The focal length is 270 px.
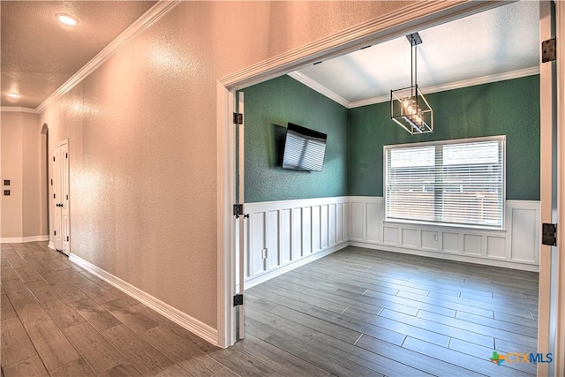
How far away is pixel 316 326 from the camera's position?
2449 mm

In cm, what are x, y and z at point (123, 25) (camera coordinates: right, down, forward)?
(-174, -178, 290)

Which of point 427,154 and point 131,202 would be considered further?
point 427,154

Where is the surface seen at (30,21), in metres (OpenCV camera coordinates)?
(-2.68, -1.77, 2.83)

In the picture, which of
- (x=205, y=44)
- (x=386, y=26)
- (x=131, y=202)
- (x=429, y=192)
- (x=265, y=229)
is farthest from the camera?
(x=429, y=192)

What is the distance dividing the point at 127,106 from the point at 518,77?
5506 millimetres

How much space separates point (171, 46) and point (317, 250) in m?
3.63

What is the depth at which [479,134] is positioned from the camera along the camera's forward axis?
170 inches

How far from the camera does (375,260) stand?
452cm

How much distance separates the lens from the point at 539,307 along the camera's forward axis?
1.12m

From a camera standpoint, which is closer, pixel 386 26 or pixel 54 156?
pixel 386 26

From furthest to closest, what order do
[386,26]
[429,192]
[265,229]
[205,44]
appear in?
[429,192] > [265,229] > [205,44] > [386,26]

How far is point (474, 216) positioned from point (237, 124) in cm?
431

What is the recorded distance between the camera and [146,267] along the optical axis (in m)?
2.88

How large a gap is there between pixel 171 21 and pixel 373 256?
4519 millimetres

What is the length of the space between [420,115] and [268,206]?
228cm

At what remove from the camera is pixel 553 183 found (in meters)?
1.08

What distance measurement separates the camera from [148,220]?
2.82m

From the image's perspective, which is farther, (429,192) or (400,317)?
(429,192)

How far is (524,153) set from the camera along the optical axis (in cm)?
400

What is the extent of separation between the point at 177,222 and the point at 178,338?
0.99 meters

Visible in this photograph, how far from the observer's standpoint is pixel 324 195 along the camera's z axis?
16.1ft

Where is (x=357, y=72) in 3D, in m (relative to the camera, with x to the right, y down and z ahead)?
(1.15, -1.79, 4.11)
